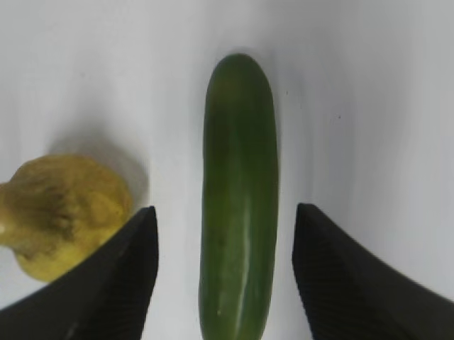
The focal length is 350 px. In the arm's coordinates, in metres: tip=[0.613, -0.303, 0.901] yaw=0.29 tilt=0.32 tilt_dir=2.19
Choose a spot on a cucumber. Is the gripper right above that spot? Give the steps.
Cucumber: at (240, 177)
Going straight down, the gripper lands at: (235, 191)
Error right in the picture: about 0.003 m
Error up in the picture: about 0.007 m
Picture right, in the arm's axes = (cos(yaw), sin(yaw)) = (cos(0.29), sin(0.29)) = (0.958, 0.286)
Picture up, in the arm's axes = (-sin(yaw), cos(yaw)) = (-0.286, 0.958)
Move = error right * picture right + error up * picture up = 0.003 * (0.958, 0.286) + 0.007 * (-0.286, 0.958) = (0.001, 0.008) m
Goal = tip + move = (0.613, -0.303) + (0.001, 0.008) = (0.614, -0.295) m
Distance to move = sqrt(0.001^2 + 0.008^2) = 0.008 m
Lined up (within 0.02 m)? 0.008 < 0.02, so yes
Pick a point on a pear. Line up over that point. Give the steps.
Pear: at (68, 210)
Going straight down, the gripper lands at: (235, 191)
Error right in the picture: about -0.081 m
Error up in the picture: about -0.007 m
Picture right, in the arm's axes = (cos(yaw), sin(yaw)) = (cos(0.29), sin(0.29)) = (0.958, 0.286)
Picture up, in the arm's axes = (-sin(yaw), cos(yaw)) = (-0.286, 0.958)
Move = error right * picture right + error up * picture up = -0.081 * (0.958, 0.286) + (-0.007) * (-0.286, 0.958) = (-0.076, -0.030) m
Goal = tip + move = (0.613, -0.303) + (-0.076, -0.030) = (0.537, -0.333) m
Distance to move = sqrt((-0.076)^2 + (-0.030)^2) = 0.082 m
Lined up already (within 0.02 m)? 0.082 >= 0.02, so no
